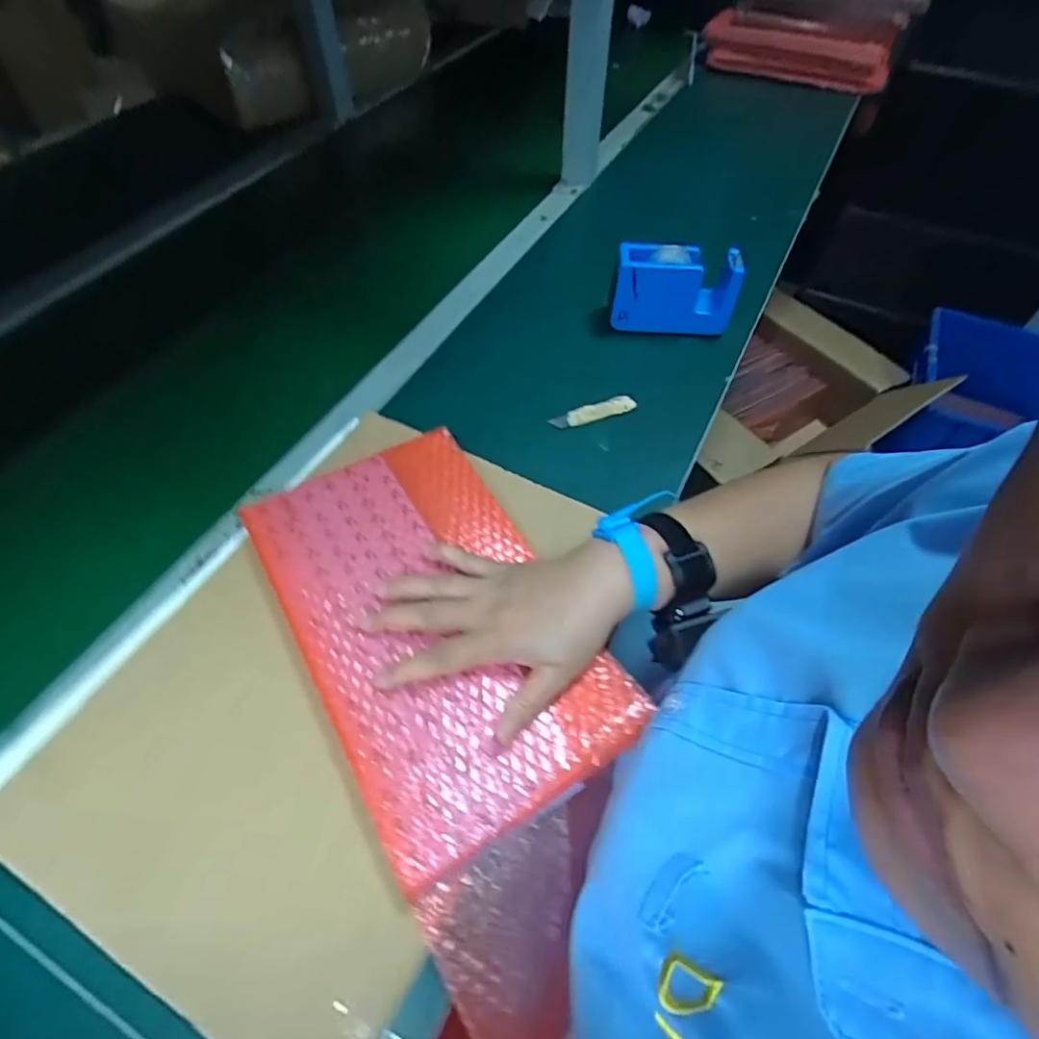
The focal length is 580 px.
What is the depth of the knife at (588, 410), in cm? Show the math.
Edges: (550, 424), (636, 401)
Physical size across the view ≈ 8.8 cm
Size in the image = √((636 − 550)² + (424 − 401)²) = 89 px
Depth = focal length × physical size / size in the image = 580 × 8.8 / 89 = 57.3 cm
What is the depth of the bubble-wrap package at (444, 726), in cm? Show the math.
Edges: (372, 454), (529, 818)
Physical size across the view ≈ 29.2 cm
Size in the image = √((529 − 372)² + (818 − 454)²) = 396 px
Depth = focal length × physical size / size in the image = 580 × 29.2 / 396 = 42.8 cm
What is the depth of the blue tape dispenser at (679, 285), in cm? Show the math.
Edges: (613, 289), (741, 289)
Physical size across the view ≈ 14.1 cm
Size in the image = 741 − 613 = 128 px
Depth = focal length × physical size / size in the image = 580 × 14.1 / 128 = 63.9 cm
